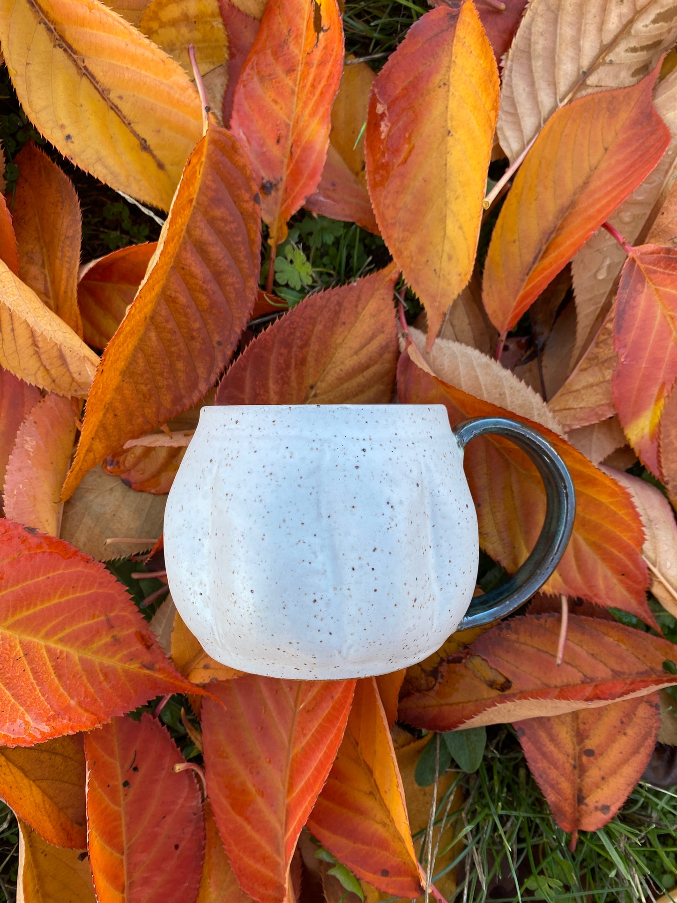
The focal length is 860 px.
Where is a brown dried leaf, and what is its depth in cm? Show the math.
Location: (111, 517)
Opposite edges: (63, 513), (162, 521)
Size in the image = √((162 - 63)² + (521 - 513)²) = 99 px
Physical size ≈ 3.6 cm
Distance = focal length × physical size / size in the image = 860 × 3.6 / 99 = 31.3 cm
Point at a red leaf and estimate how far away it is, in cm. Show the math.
Location: (524, 505)
Opposite edges: (400, 367), (654, 621)
Size in the image = √((654 - 400)² + (621 - 367)²) = 359 px
Physical size ≈ 12.4 cm
Distance = focal length × physical size / size in the image = 860 × 12.4 / 359 = 29.7 cm
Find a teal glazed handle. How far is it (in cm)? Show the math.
Location: (551, 524)
Opposite edges: (518, 607), (531, 430)
Size in the image = √((531 - 518)² + (607 - 430)²) = 177 px
Physical size ≈ 5.6 cm
Distance = focal length × physical size / size in the image = 860 × 5.6 / 177 = 27.2 cm
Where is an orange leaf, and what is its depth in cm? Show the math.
Location: (180, 307)
Opposite edges: (66, 496), (242, 152)
Size in the image = √((242 - 66)² + (496 - 152)²) = 386 px
Physical size ≈ 12.4 cm
Distance = focal length × physical size / size in the image = 860 × 12.4 / 386 = 27.6 cm
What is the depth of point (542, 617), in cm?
31.6
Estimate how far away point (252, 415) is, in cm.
24.6
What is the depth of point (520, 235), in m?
0.297
